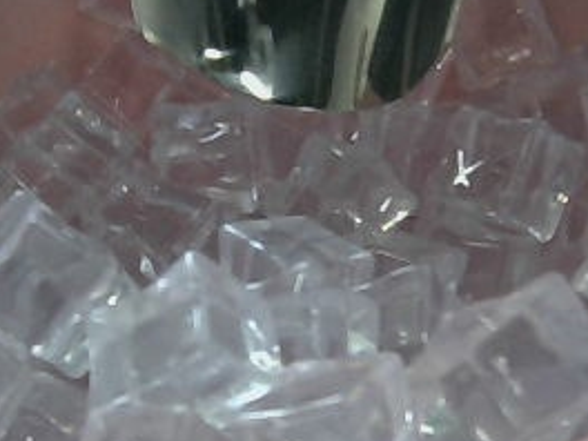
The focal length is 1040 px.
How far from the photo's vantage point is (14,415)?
6.14 inches

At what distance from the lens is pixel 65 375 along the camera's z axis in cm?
16.3

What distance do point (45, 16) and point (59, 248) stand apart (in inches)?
4.02

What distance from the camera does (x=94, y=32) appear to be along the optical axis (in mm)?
260

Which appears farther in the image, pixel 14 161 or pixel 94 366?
pixel 14 161

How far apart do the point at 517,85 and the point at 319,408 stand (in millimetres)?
127

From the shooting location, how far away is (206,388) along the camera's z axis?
5.97 inches

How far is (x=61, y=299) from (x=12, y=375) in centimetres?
1.5

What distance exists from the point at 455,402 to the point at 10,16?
15.4 centimetres

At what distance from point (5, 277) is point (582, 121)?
5.19 inches

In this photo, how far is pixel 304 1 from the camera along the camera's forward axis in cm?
18.5

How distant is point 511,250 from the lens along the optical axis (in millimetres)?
224

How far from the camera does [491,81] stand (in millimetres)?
253

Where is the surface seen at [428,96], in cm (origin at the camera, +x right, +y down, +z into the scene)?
(3.2, -2.9, 25.6)

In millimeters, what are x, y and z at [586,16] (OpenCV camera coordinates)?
(66, -45, 243)

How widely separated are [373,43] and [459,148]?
5.4 cm

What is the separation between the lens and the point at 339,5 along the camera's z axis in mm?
185

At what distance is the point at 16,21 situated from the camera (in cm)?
25.0

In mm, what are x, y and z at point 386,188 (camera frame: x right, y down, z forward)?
(20, -7, 234)
